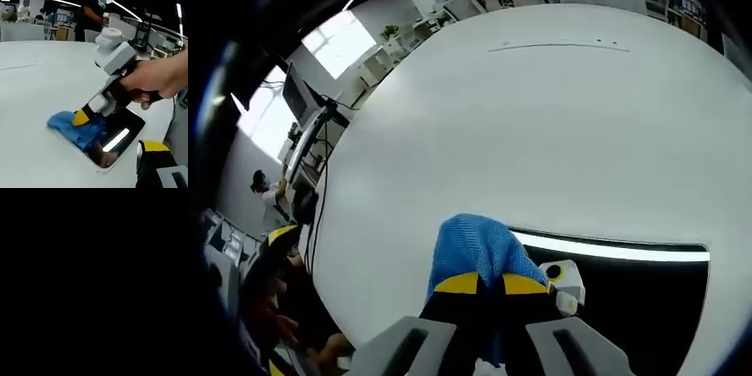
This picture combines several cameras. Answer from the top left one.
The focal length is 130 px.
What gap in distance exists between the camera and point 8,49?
2.375 feet

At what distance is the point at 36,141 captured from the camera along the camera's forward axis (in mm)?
227

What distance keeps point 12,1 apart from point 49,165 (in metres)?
5.681

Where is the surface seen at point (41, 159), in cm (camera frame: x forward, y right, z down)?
(19.7, -8.7, 11.9)

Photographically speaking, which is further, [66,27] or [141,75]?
[66,27]

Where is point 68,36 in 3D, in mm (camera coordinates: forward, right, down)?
(4195, -804, -1995)

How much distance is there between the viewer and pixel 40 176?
16.8cm

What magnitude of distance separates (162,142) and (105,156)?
0.643ft

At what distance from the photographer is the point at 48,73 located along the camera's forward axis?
0.517m

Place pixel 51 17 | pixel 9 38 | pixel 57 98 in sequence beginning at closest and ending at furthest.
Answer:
pixel 57 98
pixel 9 38
pixel 51 17

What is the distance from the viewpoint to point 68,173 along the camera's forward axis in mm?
191

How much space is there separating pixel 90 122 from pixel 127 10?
17.417 feet

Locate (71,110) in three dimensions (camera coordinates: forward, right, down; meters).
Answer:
(0.346, -0.059, 0.045)

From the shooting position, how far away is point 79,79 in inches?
20.97

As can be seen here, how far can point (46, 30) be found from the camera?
2788 millimetres

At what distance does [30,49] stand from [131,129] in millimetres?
820

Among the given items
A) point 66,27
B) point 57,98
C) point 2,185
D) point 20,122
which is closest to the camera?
point 2,185

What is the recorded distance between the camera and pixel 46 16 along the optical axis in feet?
9.895

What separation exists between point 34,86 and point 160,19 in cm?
545.9

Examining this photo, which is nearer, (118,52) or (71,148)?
(118,52)

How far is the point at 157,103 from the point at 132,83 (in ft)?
1.315

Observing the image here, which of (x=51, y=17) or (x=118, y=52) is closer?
(x=118, y=52)

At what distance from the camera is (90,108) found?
8.90 inches
